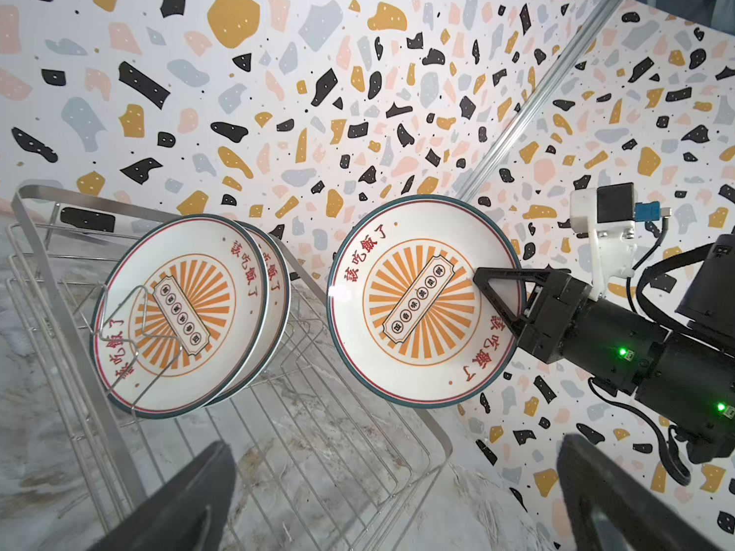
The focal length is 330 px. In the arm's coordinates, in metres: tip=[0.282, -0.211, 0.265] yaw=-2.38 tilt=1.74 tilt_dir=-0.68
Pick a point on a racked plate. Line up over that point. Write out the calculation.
Racked plate: at (270, 344)
Where the gripper would land: below the image
Offset right in the image ≈ -0.052 m
Offset up in the image ≈ 0.208 m
Image right, in the arm's axes = (cos(yaw), sin(yaw)) = (cos(-2.38), sin(-2.38)) = (-0.724, -0.690)
Image up, in the arm's axes = (-sin(yaw), cos(yaw)) = (0.690, -0.724)
Move = offset right × image right + offset up × image up = -0.052 × (-0.724, -0.690) + 0.208 × (0.690, -0.724) = (0.181, -0.115) m
Target = tip + move = (0.282, -0.211) + (0.181, -0.115) = (0.463, -0.326) m
Distance to move = √(0.181² + (-0.115)²) = 0.214 m
Lined up to begin with (within 0.02 m)? 0.214 ≥ 0.02, so no
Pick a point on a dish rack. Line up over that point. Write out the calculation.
Dish rack: at (340, 459)
Where the gripper would land: below the image
Offset right in the image ≈ 0.097 m
Offset up in the image ≈ 0.285 m
Image right, in the arm's axes = (cos(yaw), sin(yaw)) = (cos(-2.38), sin(-2.38)) = (-0.724, -0.690)
Image up, in the arm's axes = (-sin(yaw), cos(yaw)) = (0.690, -0.724)
Move = offset right × image right + offset up × image up = 0.097 × (-0.724, -0.690) + 0.285 × (0.690, -0.724) = (0.126, -0.273) m
Target = tip + move = (0.282, -0.211) + (0.126, -0.273) = (0.408, -0.484) m
Distance to move = √(0.126² + (-0.273)²) = 0.301 m
Lined up to begin with (within 0.02 m)? 0.301 ≥ 0.02, so no
